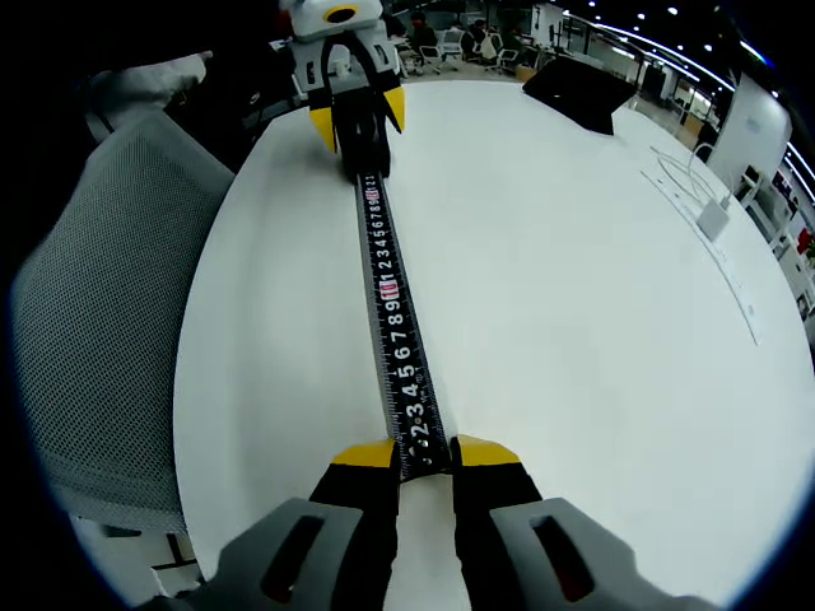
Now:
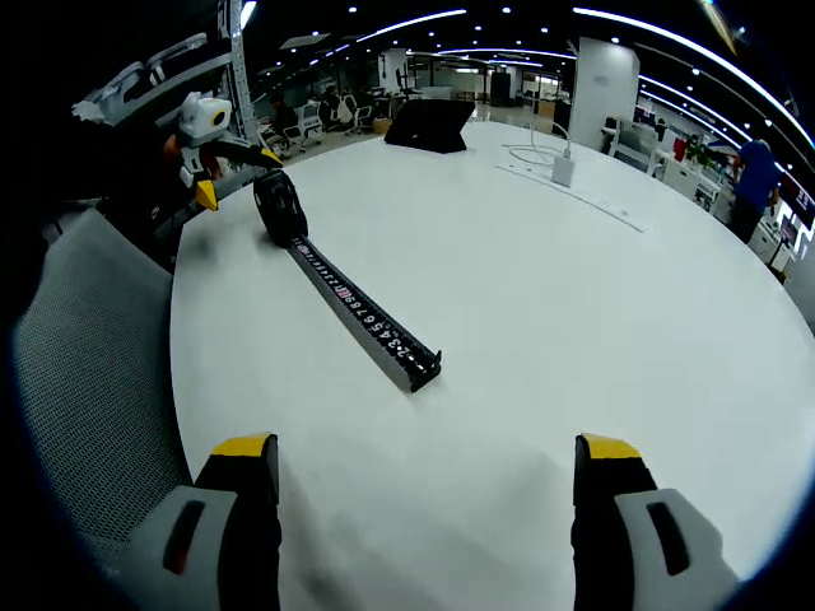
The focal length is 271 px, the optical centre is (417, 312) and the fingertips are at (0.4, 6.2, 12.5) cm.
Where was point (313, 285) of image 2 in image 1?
[360, 252]
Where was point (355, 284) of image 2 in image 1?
[405, 278]
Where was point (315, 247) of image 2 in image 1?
[386, 197]
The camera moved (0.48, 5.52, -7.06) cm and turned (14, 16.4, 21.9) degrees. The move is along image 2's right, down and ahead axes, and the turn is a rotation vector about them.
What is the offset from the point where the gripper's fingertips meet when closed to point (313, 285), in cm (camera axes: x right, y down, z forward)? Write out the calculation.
Same point in image 1: (360, 252)
Lens distortion: small
Without the rotation = (360, 252) rotated by (-14, -16.4, -21.9) degrees = (266, 359)
Shift in y = 359 - 285 = 74 px
Pixels from centre = 359 - 312 = 47 px
Depth = (focal length * move down - pixels from centre * move ahead) / shift = (271 * 5.52 - 47 * (-7.06)) / 74 = (1495.92 - (-331.82)) / 74 = 1827.74 / 74 = 24.7 cm
Right of the camera ≈ -10.0 cm
Down from the camera ≈ -2.6 cm
From the fingertips = (right, down, depth) - fingertips = (-10.0, -2.6, 24.7) - (0.4, 6.2, 12.5) = (-10.4, -8.8, 12.2) cm
Between the fingers? no
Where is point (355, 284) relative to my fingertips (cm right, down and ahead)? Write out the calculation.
Same point in image 1: (405, 278)
Lens distortion: small
Without the rotation = (405, 278) rotated by (-14, -16.4, -21.9) degrees = (326, 366)
Shift in y = 366 - 284 = 82 px
Pixels from centre = 366 - 312 = 54 px
Depth = (focal length * move down - pixels from centre * move ahead) / shift = (271 * 5.52 - 54 * (-7.06)) / 82 = (1495.92 - (-381.24)) / 82 = 1877.16 / 82 = 22.9 cm
Right of the camera ≈ -5.4 cm
Down from the camera ≈ -2.4 cm
From the fingertips = (right, down, depth) - fingertips = (-5.4, -2.4, 22.9) - (0.4, 6.2, 12.5) = (-5.8, -8.6, 10.4) cm
Between the fingers? no
